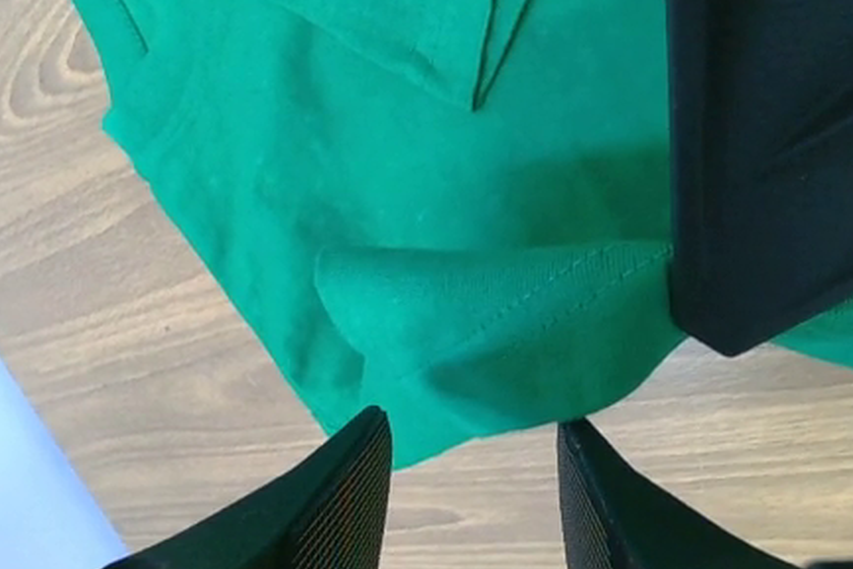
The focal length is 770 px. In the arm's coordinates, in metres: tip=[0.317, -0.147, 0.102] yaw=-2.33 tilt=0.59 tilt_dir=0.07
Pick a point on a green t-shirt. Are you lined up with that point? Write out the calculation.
Green t-shirt: pixel (385, 62)
Where the gripper would land: (473, 412)
Error right in the picture: about -0.069 m
Error up in the picture: about 0.048 m
Picture right, in the arm's axes = (cos(yaw), sin(yaw)) = (cos(-2.33), sin(-2.33)) = (-0.688, -0.725)
Picture up, in the arm's axes = (-sin(yaw), cos(yaw)) = (0.725, -0.688)
Move = error right * picture right + error up * picture up = -0.069 * (-0.688, -0.725) + 0.048 * (0.725, -0.688) = (0.082, 0.017) m
New position = tip + move = (0.317, -0.147) + (0.082, 0.017) = (0.399, -0.130) m
Distance to move = sqrt(0.082^2 + 0.017^2) = 0.084 m
Lined up (within 0.02 m)? 0.084 >= 0.02, so no
